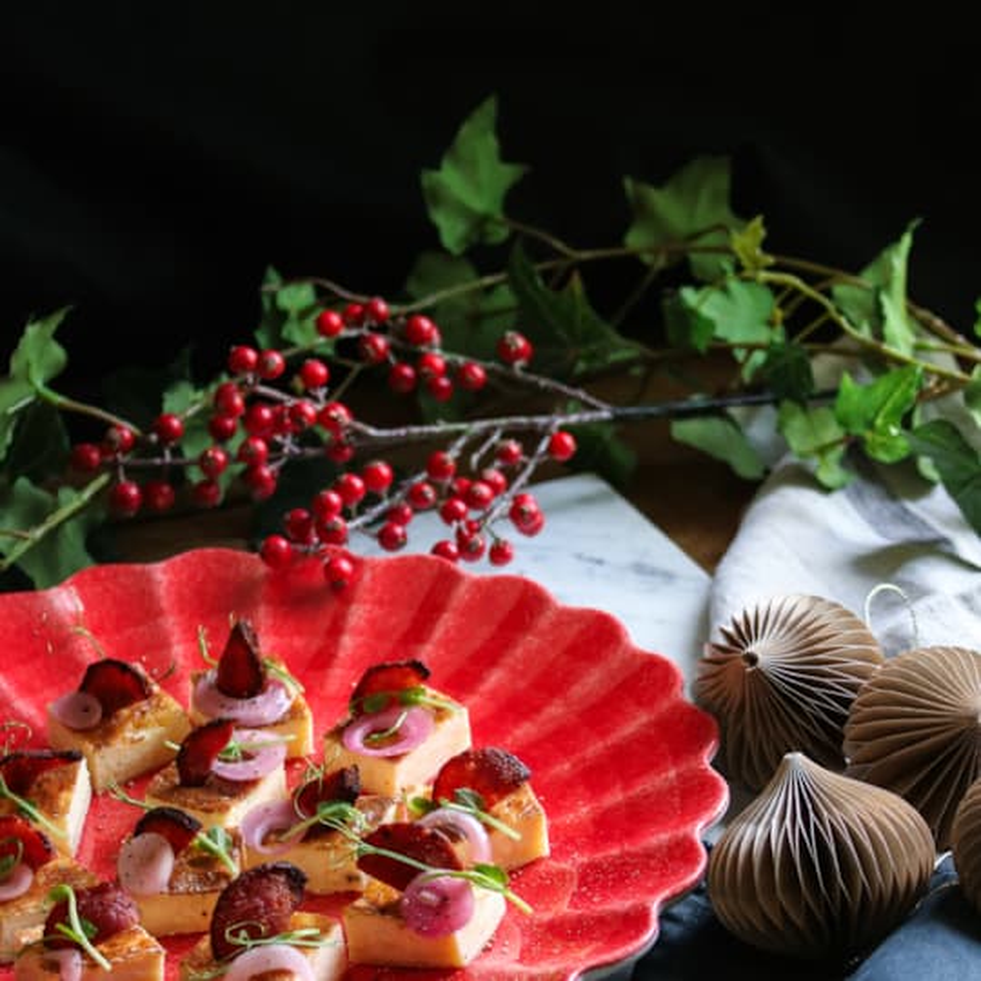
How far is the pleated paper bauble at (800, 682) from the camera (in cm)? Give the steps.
Opposite edges: (758, 602), (756, 792)
Real size ~ 6.8 cm
Size in the image = sqrt((758 - 756)**2 + (792 - 602)**2) = 190 px
Focal length ~ 2600 px
Depth = focal length * real size / size in the image = 2600 * 6.8 / 190 = 93.1 cm
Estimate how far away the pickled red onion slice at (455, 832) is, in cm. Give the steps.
Opposite edges: (432, 810), (489, 863)
Real size ~ 2.6 cm
Size in the image = sqrt((489 - 432)**2 + (863 - 810)**2) = 78 px
Depth = focal length * real size / size in the image = 2600 * 2.6 / 78 = 86.7 cm
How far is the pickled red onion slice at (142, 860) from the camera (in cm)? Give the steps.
Opposite edges: (146, 832), (146, 896)
Real size ~ 2.2 cm
Size in the image = 896 - 832 = 64 px
Depth = focal length * real size / size in the image = 2600 * 2.2 / 64 = 89.4 cm
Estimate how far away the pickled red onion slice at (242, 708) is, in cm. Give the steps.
Opposite edges: (191, 695), (292, 705)
Real size ~ 3.8 cm
Size in the image = sqrt((292 - 191)**2 + (705 - 695)**2) = 101 px
Depth = focal length * real size / size in the image = 2600 * 3.8 / 101 = 97.8 cm
